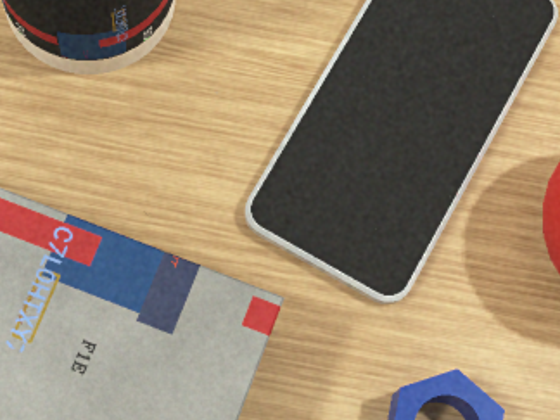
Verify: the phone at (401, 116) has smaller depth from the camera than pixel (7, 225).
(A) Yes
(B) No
B
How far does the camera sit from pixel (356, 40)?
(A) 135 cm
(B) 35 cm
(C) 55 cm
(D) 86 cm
C
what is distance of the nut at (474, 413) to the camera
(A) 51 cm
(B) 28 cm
A
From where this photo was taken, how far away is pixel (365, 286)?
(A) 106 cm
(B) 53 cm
B
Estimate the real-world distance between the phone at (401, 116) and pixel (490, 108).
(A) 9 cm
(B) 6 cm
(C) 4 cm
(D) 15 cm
C
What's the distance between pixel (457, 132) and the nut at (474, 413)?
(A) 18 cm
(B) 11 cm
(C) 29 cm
B
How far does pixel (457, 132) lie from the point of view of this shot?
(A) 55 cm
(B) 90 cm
A
